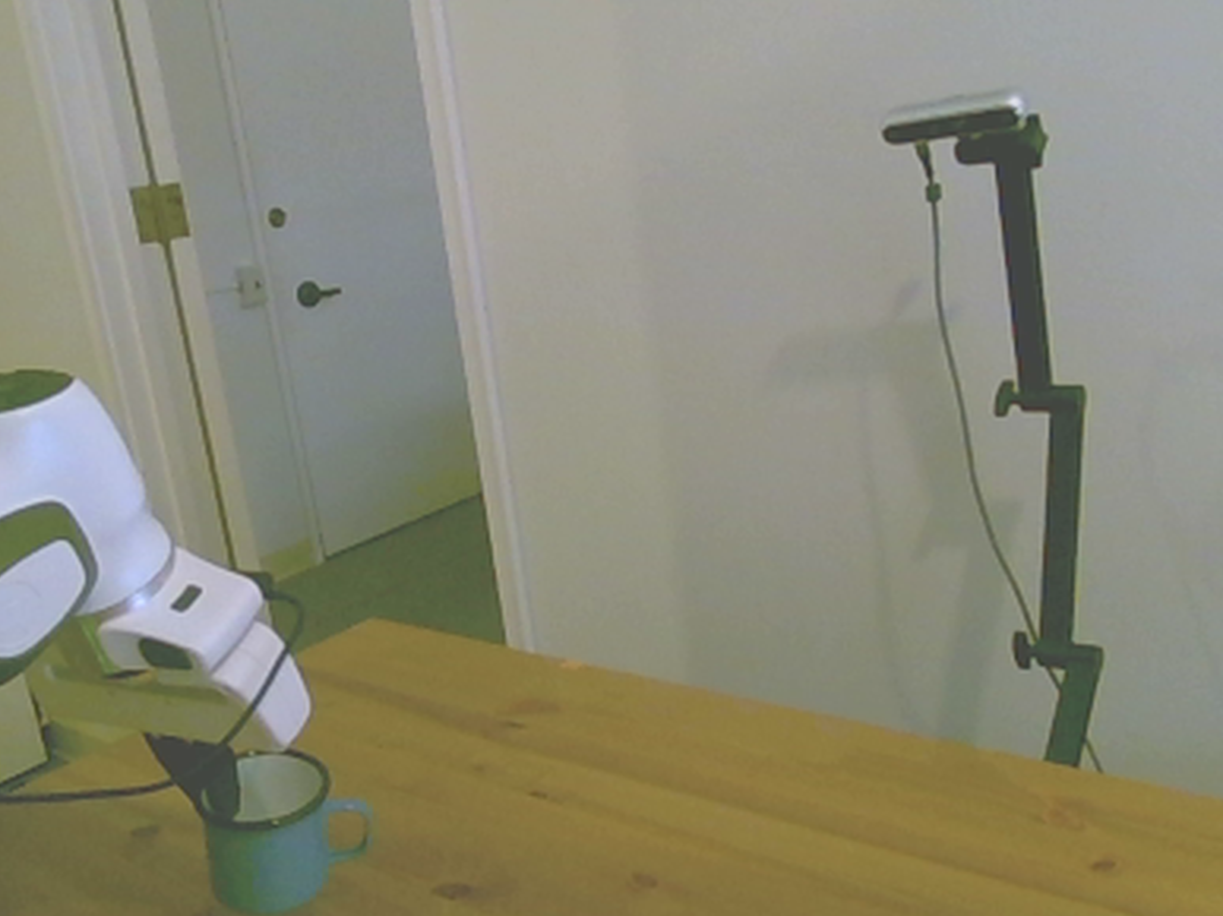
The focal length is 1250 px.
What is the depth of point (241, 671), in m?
0.729
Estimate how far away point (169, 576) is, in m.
0.738
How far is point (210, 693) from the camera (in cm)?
75.6
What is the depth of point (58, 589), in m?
0.651
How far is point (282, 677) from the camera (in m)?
0.754
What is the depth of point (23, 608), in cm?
63.6
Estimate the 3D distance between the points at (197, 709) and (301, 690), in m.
0.064
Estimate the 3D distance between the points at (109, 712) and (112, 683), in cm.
3.2
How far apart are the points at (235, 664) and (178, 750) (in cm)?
13.0
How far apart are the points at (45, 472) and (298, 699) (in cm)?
20.7
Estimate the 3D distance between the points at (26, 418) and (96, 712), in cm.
24.6
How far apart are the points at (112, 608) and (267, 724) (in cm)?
11.3
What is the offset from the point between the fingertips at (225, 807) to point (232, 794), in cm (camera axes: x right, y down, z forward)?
0.7, -1.2, -1.1
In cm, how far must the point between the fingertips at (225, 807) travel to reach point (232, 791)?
2.0
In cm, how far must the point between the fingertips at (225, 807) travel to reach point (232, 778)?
2.9
